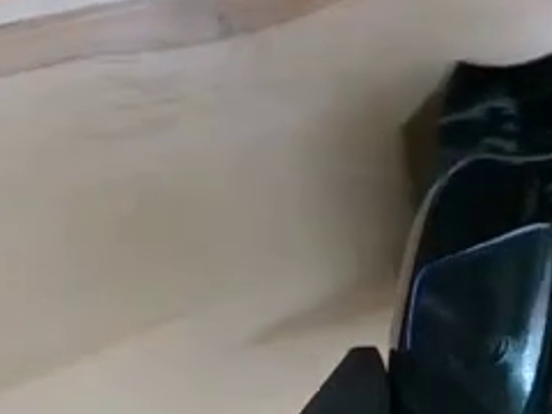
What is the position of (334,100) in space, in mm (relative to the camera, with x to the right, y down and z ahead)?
(19, -33, 234)

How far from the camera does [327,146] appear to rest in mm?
236

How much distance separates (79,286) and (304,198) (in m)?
0.074

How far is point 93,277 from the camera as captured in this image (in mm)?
201

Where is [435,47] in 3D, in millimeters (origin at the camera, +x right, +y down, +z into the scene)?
(54, -54, 252)

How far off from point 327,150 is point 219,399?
8.4cm

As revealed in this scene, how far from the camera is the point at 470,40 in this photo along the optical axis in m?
0.260

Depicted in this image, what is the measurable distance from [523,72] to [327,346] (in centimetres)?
11.6

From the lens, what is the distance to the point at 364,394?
0.280 feet

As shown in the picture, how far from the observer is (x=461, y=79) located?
254mm

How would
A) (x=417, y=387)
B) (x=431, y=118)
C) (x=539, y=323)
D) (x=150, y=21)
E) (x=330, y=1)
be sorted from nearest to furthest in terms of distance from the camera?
(x=417, y=387) → (x=539, y=323) → (x=150, y=21) → (x=330, y=1) → (x=431, y=118)

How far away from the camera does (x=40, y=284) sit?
19.4 centimetres

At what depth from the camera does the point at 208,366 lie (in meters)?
0.224

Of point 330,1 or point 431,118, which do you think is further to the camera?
point 431,118

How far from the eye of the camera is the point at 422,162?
25.7cm

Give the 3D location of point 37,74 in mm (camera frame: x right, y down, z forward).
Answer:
(-57, -32, 188)

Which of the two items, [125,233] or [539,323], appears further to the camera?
[125,233]

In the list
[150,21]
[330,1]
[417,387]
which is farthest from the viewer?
[330,1]

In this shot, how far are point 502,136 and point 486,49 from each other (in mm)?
34

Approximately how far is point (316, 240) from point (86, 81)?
0.282 ft

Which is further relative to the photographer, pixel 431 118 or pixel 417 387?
pixel 431 118

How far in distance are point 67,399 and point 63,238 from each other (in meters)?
0.044

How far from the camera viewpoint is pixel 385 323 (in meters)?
0.259
